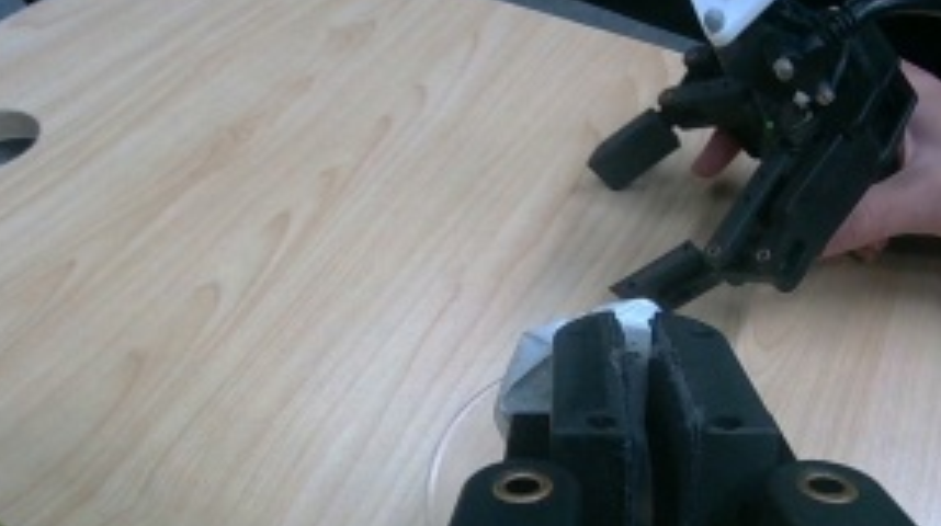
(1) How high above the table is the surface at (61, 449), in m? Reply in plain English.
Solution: Measured up from the table, the surface at (61, 449) is at 0.000 m.
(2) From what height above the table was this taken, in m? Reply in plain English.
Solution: The camera is 0.235 m above the table.
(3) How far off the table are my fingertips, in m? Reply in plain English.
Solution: To bring its tips level with the table, the hand must descend 0.141 m.
